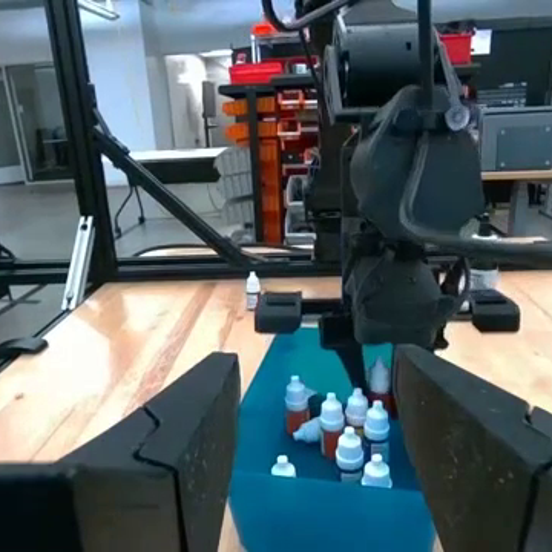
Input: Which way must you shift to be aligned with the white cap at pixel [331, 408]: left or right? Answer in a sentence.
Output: To center on the white cap at pixel [331, 408], the arm must translate right.
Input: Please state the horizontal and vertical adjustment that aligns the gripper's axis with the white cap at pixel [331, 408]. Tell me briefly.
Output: Move 31 mm to the right and 164 mm down.
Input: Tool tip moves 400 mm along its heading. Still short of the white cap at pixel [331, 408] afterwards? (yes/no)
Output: No.
